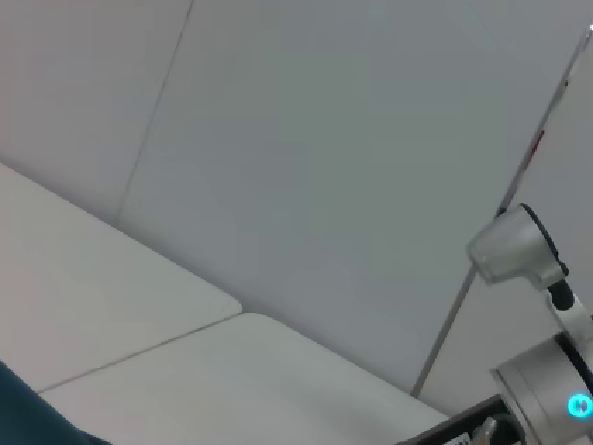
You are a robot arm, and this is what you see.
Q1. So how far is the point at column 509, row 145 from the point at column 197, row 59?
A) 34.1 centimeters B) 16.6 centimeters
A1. A) 34.1 centimeters

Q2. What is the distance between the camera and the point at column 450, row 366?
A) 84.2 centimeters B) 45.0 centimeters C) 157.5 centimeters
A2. A) 84.2 centimeters

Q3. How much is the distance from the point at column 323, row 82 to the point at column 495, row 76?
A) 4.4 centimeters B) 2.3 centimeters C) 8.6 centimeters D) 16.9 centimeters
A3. D) 16.9 centimeters

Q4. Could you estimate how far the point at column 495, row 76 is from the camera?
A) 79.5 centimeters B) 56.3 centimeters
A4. A) 79.5 centimeters

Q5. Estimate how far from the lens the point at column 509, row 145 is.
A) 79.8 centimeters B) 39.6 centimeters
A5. A) 79.8 centimeters

